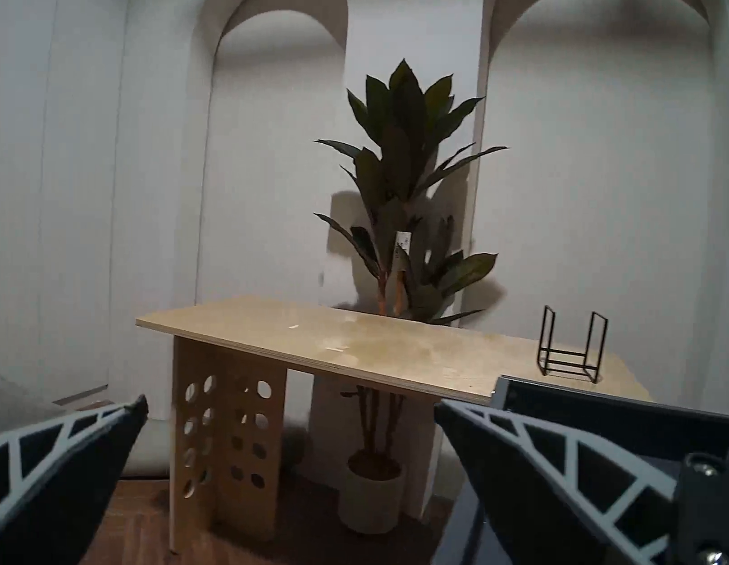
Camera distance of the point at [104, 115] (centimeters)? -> 191.6 cm.
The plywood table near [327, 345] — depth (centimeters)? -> 103.8 cm.
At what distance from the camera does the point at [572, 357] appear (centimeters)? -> 112.0 cm.
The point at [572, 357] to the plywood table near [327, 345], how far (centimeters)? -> 61.6 cm.
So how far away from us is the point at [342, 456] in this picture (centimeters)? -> 166.8 cm.
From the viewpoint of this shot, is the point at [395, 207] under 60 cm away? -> No.
